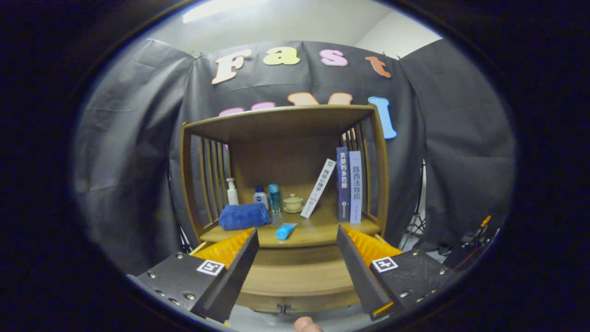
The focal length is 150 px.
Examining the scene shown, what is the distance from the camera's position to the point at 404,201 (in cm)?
79.2

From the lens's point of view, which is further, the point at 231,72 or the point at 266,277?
the point at 231,72

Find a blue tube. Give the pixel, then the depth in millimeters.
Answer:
[286, 230], 390 millimeters

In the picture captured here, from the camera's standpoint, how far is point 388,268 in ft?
0.190

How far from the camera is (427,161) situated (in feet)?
2.556

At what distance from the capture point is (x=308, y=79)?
73.4 centimetres

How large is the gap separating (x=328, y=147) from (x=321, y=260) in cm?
54.1

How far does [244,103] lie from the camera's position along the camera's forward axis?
705 mm

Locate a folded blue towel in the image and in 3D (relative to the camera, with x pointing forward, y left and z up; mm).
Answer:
(244, 216), at (443, 174, -161)

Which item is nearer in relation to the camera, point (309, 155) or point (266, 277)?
point (266, 277)

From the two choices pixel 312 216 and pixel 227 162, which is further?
pixel 227 162

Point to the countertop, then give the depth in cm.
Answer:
(318, 232), 40.7 cm

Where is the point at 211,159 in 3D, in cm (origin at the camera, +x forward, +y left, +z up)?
(49.6, 32.5, 5.3)

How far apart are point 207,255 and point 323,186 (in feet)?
1.512

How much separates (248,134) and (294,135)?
0.197m

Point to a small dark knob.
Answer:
(282,308)

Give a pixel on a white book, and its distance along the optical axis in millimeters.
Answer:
(318,188), 518 millimeters

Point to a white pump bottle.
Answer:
[232, 192]

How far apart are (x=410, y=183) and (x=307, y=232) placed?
790 millimetres

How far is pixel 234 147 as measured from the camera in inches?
26.07

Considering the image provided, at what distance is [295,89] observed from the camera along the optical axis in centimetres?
72.5

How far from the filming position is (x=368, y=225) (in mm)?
398

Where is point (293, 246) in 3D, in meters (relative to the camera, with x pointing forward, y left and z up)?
(0.352, 0.015, -0.223)
